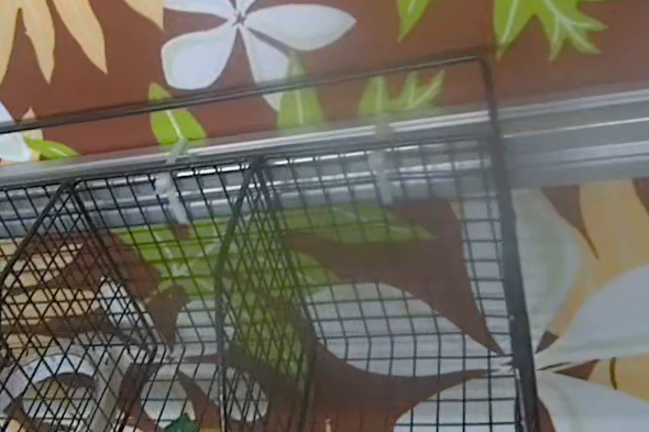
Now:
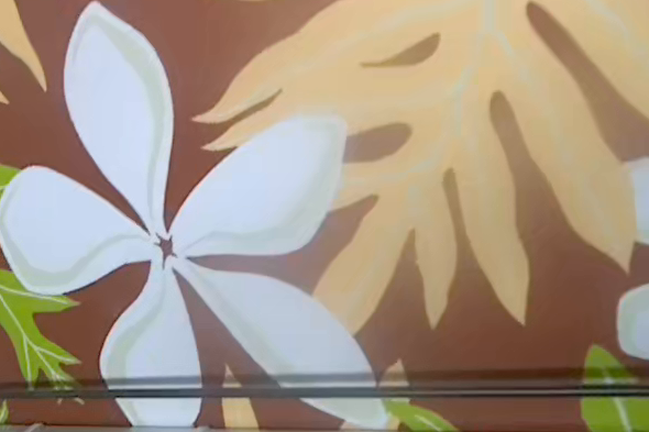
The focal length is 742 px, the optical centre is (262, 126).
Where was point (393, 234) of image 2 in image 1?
[6, 13]
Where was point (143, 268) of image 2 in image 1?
out of view
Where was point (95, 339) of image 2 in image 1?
out of view
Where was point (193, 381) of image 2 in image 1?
out of view
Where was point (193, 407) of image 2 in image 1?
out of view
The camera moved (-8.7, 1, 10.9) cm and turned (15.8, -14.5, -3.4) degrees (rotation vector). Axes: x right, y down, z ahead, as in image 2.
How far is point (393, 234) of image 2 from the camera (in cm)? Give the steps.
Same point in image 1: (6, 13)
Lens distortion: small, but non-square pixels can throw off triangulation
Estimated depth ≈ 30.5 cm
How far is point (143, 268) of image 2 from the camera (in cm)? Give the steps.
Same point in image 1: out of view, so can't triangulate
Estimated depth ≈ 37.6 cm
